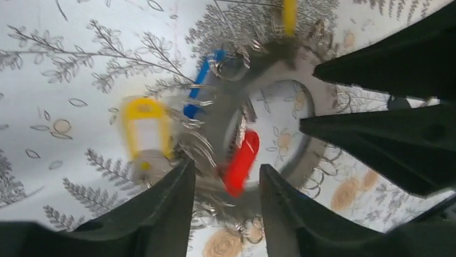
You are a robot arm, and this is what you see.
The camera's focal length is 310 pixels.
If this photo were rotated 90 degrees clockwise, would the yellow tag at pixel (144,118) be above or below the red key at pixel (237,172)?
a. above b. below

a

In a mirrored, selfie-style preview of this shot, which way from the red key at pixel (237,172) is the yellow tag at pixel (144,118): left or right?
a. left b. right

b

